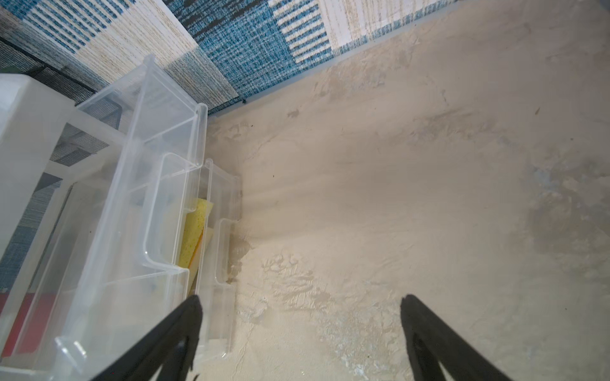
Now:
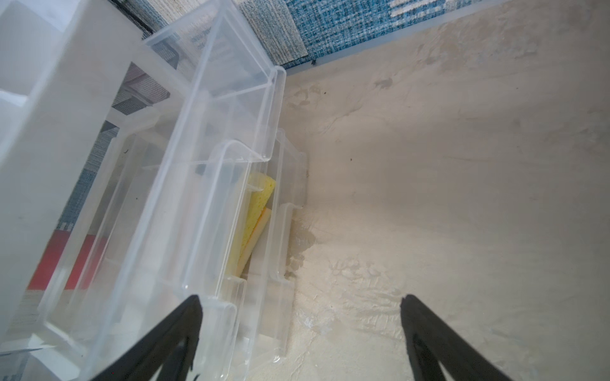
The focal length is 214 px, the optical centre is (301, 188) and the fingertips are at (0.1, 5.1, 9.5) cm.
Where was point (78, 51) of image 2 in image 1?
[19, 123]
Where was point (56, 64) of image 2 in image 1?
[2, 134]
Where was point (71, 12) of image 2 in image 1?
[13, 95]
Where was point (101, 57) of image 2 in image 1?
[39, 125]
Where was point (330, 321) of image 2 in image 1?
[264, 310]
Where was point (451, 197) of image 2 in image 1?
[340, 192]
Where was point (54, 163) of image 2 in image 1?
out of view
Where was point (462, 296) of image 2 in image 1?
[350, 263]
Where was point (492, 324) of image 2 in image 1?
[370, 278]
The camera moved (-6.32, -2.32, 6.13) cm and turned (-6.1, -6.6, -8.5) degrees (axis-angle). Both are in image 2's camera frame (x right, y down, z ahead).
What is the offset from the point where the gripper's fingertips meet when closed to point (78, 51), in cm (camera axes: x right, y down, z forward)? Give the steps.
Match in image 1: (19, 123)
Lens distortion: small, but non-square pixels can throw off triangulation
Depth by eye ~ 12.5 cm
Right of the camera ~ -13.0 cm
Down from the camera ~ -7.5 cm
From the fingertips = (right, down, depth) - fingertips = (-13.0, -7.5, 12.5) - (0.1, 5.1, 9.5) = (-13.1, -12.6, 3.0) cm
Would closing now pinch that exact spot? no
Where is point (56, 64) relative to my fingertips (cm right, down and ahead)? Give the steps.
Match in image 1: (2, 134)
Lens distortion: small, but non-square pixels can throw off triangulation
Depth by eye ~ 11.7 cm
Right of the camera ~ -13.4 cm
Down from the camera ~ -6.4 cm
From the fingertips = (right, down, depth) - fingertips = (-13.4, -6.4, 11.7) - (0.1, 5.1, 9.5) = (-13.5, -11.5, 2.2) cm
Would closing now pinch that exact spot? no
